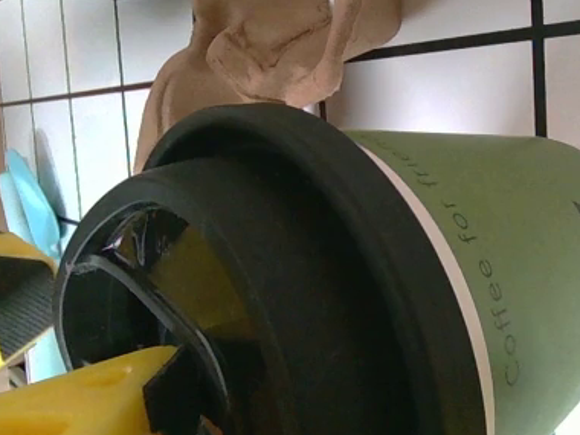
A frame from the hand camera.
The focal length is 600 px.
Query: If the gripper moved left, as seen from its wrist camera, would that carry it toward the brown cardboard cup carrier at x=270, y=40?
Result: Yes.
Query: If the camera moved only as far as the brown cardboard cup carrier is away, would it still fall short of the black lid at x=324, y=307?
Result: No.
Query: If a photographer sorted just the black lid and the brown cardboard cup carrier into near and far layers, would the black lid go in the background or the foreground?
Result: The foreground.
